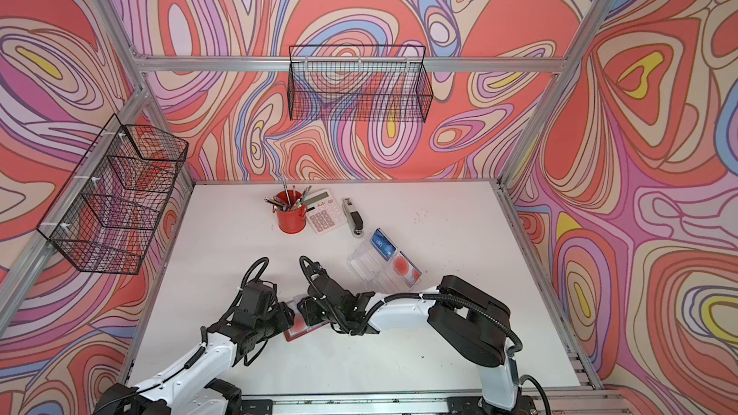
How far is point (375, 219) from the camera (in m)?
1.114
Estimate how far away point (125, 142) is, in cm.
84.1
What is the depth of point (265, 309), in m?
0.717
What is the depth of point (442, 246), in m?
1.064
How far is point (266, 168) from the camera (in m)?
1.241
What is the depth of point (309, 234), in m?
1.095
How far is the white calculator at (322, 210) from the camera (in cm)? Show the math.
Endpoints: (306, 218), (338, 202)
Actual size ≈ 12.8 cm
Size in the image = √((338 − 306)² + (218 − 202)²) = 36 px
Focal length ≈ 330 px
Depth = focal length × actual size ÷ size in the image = 330 × 12.8 ÷ 36 = 117.3 cm
